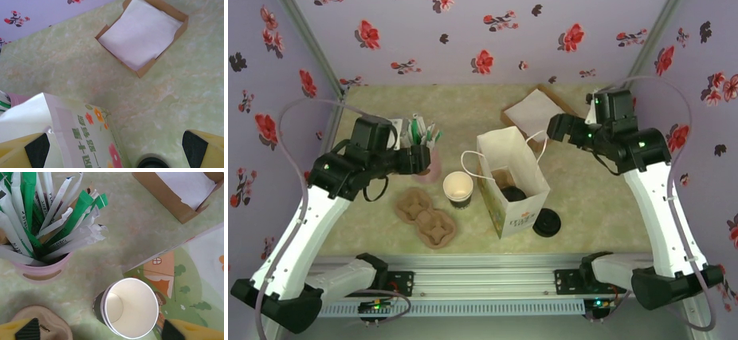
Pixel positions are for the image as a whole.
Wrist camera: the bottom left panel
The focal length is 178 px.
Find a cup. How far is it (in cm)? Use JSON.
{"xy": [130, 308], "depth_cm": 34.6}
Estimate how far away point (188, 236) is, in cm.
50.0
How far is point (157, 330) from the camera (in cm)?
38.3
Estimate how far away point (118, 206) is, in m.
0.46
